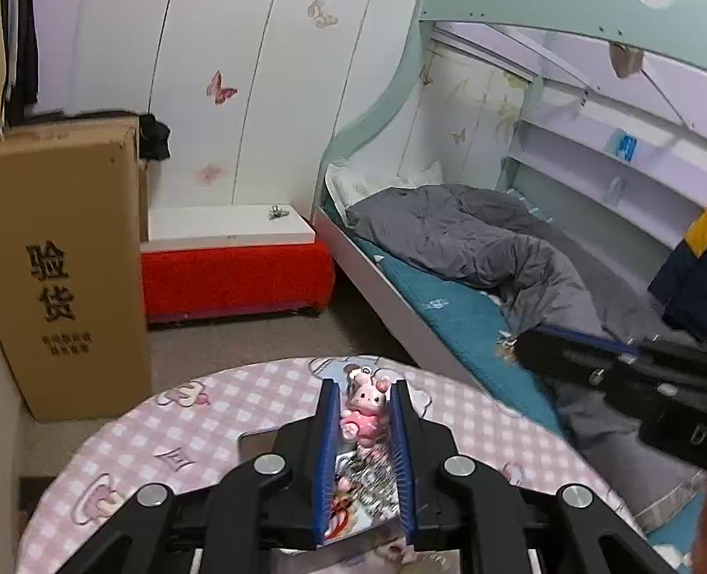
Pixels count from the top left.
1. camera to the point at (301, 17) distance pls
About 1.23 m.
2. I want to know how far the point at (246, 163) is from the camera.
Looks like 1.50 m.
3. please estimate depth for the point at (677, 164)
About 1.21 m.
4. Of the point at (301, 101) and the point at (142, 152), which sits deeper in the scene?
It's the point at (301, 101).
